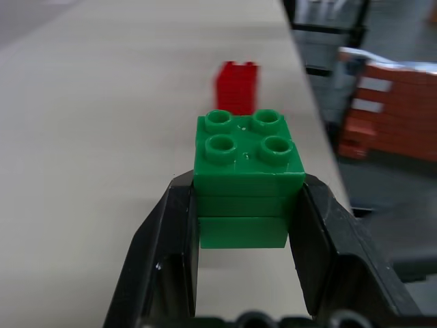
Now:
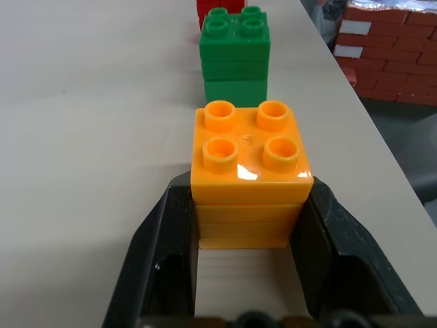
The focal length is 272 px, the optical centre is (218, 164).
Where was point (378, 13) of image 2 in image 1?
[398, 73]
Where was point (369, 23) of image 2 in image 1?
[389, 81]
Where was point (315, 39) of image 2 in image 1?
[313, 130]
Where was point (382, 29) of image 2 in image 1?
[401, 87]
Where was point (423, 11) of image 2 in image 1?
out of view
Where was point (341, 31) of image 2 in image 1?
[358, 86]
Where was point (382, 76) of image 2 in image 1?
[400, 131]
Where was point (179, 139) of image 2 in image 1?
hidden
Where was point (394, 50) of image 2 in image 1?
[413, 108]
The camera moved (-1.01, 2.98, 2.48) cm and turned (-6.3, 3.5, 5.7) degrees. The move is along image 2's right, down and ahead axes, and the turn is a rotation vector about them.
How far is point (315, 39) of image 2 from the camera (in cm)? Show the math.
Match in image 1: (313, 130)
Lens distortion: small
Without the rotation = (313, 130) rotated by (6.3, -3.5, -5.7) degrees = (291, 91)
Parallax in y = 91 - 39 = 52 px
Pixels from centre = 91 - 164 = -73 px
Depth = (focal length * move down - pixels from centre * move ahead) / parallax = (272 * 2.98 - (-73) * 2.48) / 52 = (810.56 - (-181.04)) / 52 = 991.6 / 52 = 19.1 cm
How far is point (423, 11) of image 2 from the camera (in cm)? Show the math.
Match in image 1: out of view, so can't triangulate
Depth ≈ 84.5 cm
